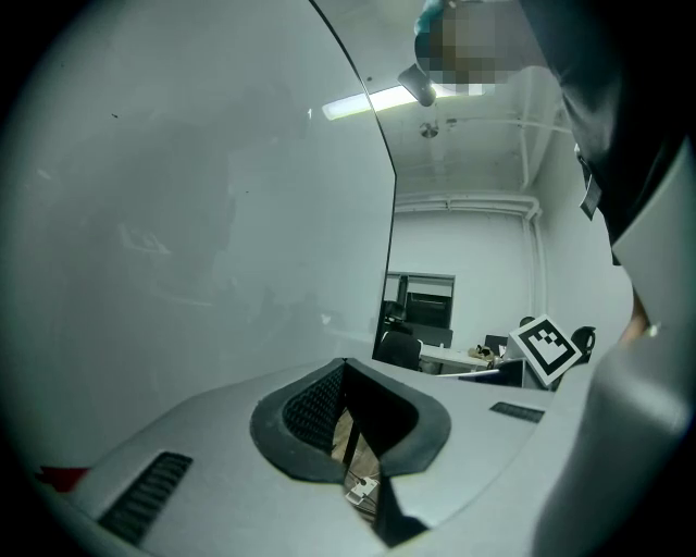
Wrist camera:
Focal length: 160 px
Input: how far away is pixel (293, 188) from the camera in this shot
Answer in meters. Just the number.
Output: 0.17
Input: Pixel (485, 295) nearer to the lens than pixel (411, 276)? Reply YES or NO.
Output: YES.
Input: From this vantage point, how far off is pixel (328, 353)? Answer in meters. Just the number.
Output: 0.27
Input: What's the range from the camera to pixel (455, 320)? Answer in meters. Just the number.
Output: 1.82
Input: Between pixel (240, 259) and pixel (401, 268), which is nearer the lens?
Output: pixel (240, 259)
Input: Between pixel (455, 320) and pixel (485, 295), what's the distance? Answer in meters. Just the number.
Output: 0.50
